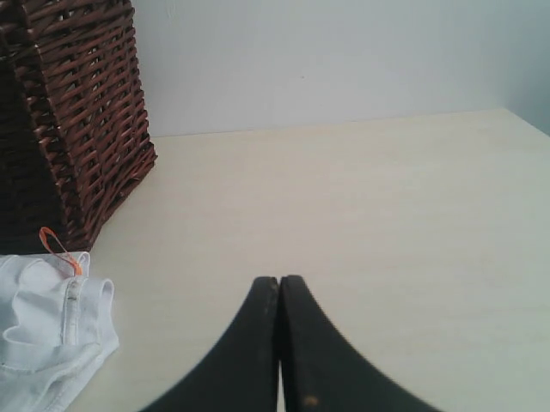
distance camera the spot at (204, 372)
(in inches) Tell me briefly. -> That's 2.8 in.
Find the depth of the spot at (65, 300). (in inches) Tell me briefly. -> Around 13.4 in.
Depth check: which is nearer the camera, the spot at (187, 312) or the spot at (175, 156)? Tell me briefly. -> the spot at (187, 312)
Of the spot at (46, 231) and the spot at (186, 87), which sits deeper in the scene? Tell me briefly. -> The spot at (186, 87).
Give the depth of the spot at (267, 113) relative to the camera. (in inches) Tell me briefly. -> Somewhere near 26.6 in.
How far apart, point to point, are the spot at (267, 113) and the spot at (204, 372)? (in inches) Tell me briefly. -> Close to 24.5 in.
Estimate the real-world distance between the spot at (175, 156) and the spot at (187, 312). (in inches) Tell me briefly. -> 12.0 in
